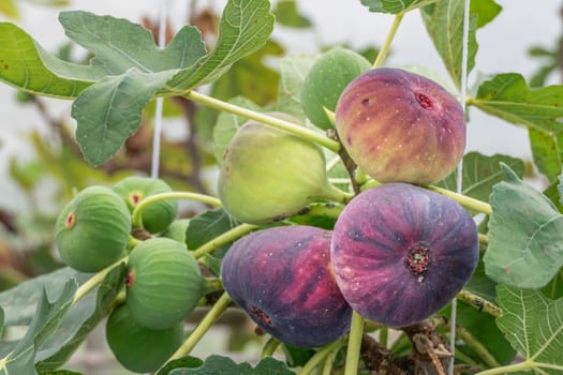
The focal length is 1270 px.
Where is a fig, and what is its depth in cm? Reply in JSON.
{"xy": [402, 253], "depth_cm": 44.9}
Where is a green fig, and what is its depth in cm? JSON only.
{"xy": [271, 175], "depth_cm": 50.6}
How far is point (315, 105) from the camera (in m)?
0.559
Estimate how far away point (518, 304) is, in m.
0.491
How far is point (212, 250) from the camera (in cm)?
58.6
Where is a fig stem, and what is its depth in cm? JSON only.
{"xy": [265, 120], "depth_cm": 50.7}
